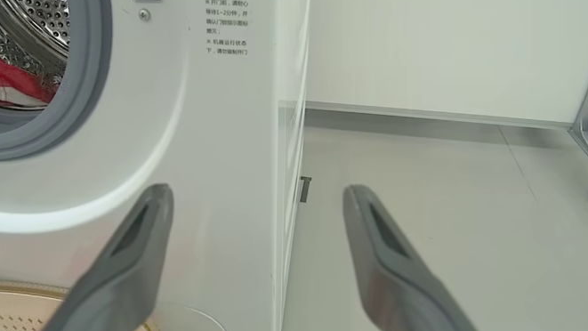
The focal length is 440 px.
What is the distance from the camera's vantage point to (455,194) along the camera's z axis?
0.876 m

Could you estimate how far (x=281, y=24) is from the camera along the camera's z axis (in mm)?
298

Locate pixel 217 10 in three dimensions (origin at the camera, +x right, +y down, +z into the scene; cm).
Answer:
(-5.0, -10.1, 28.5)

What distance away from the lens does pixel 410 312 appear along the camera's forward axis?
7.8 centimetres

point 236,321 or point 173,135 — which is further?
point 236,321

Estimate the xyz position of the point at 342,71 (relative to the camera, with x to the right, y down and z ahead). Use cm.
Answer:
(10.0, -19.9, 95.5)

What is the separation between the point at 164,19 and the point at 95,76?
0.075m

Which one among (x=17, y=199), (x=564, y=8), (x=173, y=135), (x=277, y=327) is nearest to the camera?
(x=173, y=135)

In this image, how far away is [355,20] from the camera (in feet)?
2.938

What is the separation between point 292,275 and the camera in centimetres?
68.3

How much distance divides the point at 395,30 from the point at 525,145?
1.345ft

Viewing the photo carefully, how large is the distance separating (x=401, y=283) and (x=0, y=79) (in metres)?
0.483

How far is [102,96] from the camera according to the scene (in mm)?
342

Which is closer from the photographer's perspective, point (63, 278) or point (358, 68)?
point (63, 278)

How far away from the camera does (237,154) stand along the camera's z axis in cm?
34.1

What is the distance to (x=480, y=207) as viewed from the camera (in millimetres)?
845

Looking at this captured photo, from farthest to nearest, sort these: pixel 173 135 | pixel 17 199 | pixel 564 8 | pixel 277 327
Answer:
pixel 564 8 → pixel 277 327 → pixel 17 199 → pixel 173 135

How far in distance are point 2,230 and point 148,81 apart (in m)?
0.237

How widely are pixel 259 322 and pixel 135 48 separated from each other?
1.001 ft

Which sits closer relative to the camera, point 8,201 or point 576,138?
point 8,201

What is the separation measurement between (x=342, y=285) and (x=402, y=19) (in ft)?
1.739

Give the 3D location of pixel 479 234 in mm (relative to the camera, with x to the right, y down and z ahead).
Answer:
(317, 119, 781)

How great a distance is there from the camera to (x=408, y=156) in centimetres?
99.0
